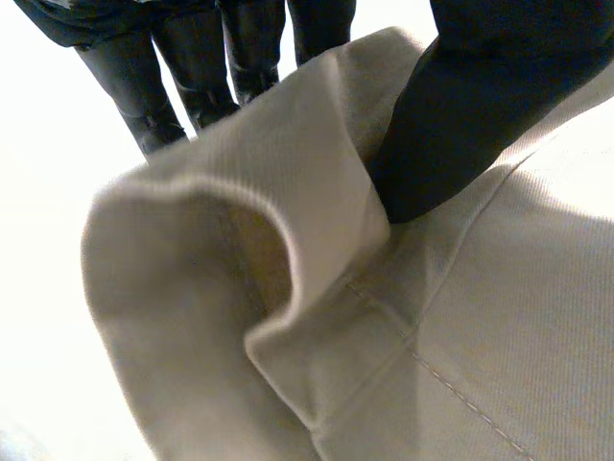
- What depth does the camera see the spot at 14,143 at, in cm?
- 58.1 cm
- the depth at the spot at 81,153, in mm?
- 591 mm
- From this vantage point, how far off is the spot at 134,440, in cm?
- 52.7 cm
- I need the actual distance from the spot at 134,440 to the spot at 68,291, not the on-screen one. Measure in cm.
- 23.5 cm
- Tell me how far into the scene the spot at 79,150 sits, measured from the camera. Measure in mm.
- 591 mm
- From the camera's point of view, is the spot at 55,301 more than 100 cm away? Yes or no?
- No
